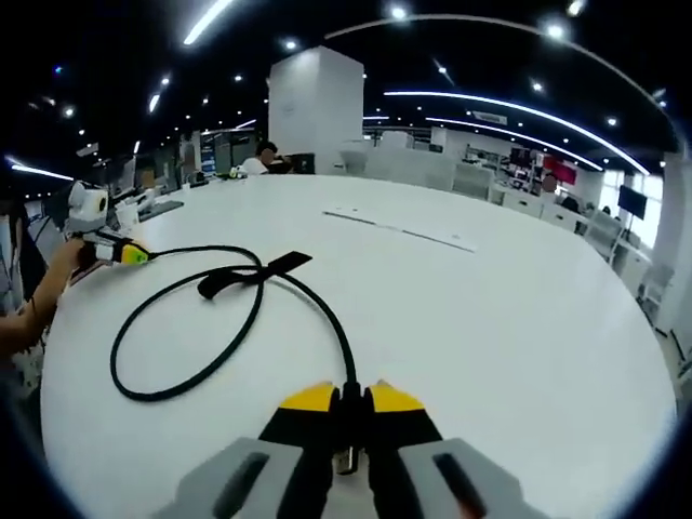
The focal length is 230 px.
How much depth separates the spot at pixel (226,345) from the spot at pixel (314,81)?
2.01 m
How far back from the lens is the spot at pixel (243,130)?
4.64 m
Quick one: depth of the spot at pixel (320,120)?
2.46 m
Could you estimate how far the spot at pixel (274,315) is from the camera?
0.18 m
